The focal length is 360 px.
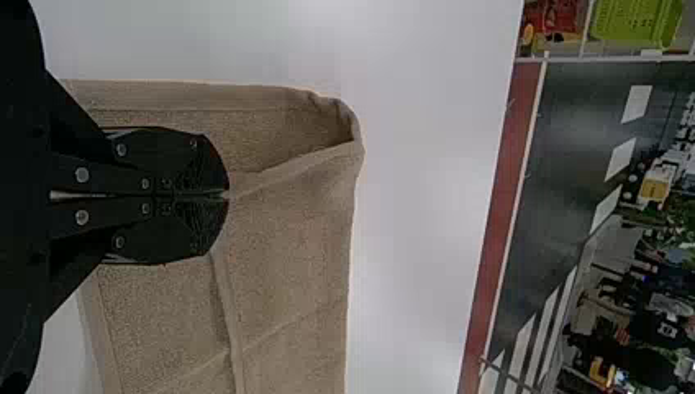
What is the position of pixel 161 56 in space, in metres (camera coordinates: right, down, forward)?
(-0.104, -0.078, 0.197)

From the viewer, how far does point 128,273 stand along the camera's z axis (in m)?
0.210

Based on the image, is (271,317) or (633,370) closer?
(271,317)

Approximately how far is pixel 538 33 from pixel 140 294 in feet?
5.071

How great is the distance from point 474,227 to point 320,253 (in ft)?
1.059

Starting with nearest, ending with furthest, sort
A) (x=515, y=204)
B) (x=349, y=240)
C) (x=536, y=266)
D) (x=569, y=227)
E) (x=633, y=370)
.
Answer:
(x=349, y=240) < (x=515, y=204) < (x=536, y=266) < (x=569, y=227) < (x=633, y=370)

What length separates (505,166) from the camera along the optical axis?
2623 mm

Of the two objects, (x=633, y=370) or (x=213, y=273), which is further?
(x=633, y=370)

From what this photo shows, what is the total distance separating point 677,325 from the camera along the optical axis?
541.4cm

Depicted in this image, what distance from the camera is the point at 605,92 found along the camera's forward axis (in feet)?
13.551

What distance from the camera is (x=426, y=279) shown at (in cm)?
48.8

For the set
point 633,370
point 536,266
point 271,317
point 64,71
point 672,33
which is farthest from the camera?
point 633,370

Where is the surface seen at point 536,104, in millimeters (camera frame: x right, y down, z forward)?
(1474, -710, 2748)

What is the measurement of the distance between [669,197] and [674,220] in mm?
699

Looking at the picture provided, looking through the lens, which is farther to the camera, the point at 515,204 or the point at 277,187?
the point at 515,204

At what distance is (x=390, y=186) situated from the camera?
37.6 cm

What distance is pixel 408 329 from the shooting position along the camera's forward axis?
491 millimetres

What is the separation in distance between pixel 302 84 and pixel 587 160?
5.041 meters

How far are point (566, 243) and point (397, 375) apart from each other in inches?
198.97

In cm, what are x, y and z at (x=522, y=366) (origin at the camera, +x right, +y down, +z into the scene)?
(229.3, 225.4, 462.6)

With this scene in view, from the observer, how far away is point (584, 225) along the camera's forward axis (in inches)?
204.97

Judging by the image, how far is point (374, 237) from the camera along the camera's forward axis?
380 millimetres

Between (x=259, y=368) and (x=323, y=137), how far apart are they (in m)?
0.204
